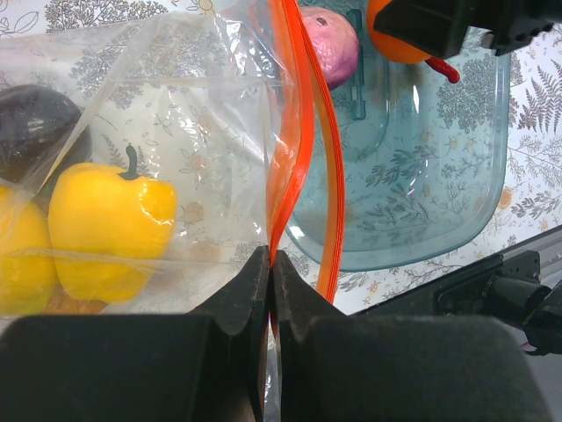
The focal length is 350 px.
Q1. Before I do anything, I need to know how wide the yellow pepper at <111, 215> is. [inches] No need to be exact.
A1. Something like 3 inches.

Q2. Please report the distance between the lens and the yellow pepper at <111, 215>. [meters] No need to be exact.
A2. Approximately 0.20 meters.

